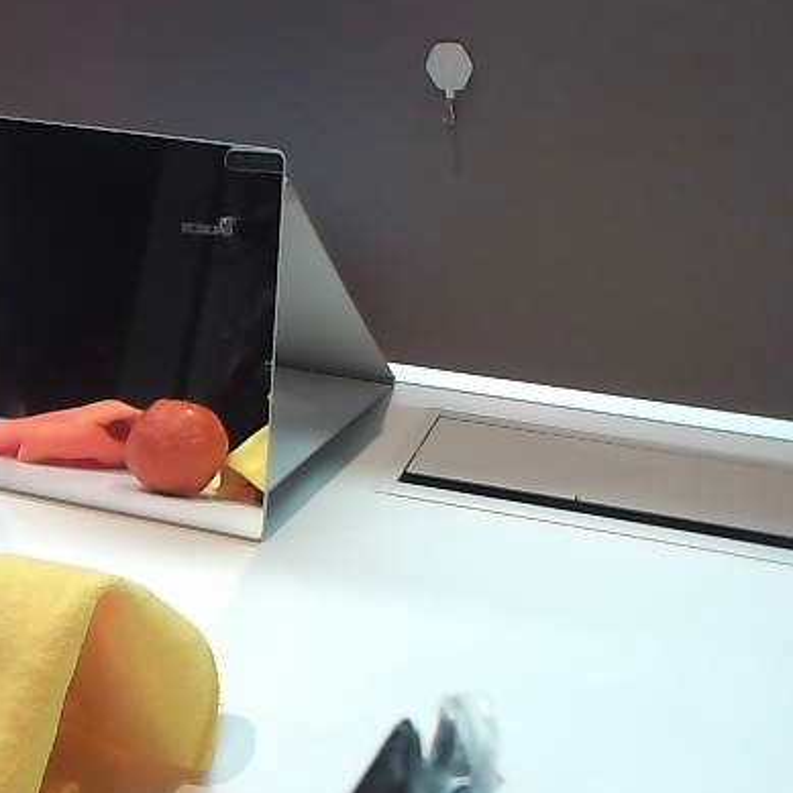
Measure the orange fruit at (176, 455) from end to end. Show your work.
True size ≈ 5.8 cm
Endpoints: (176, 400), (176, 494)
Apparent size = 494 - 400 = 94 px
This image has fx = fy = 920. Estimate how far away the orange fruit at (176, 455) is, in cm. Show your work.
Depth = focal length · true size / apparent size = 920 · 5.8 / 94 = 56.8 cm
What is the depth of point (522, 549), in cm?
56.1
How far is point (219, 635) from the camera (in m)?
0.487
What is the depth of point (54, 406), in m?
0.576
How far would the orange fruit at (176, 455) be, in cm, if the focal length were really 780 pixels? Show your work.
Depth = focal length · true size / apparent size = 780 · 5.8 / 94 = 48.1 cm
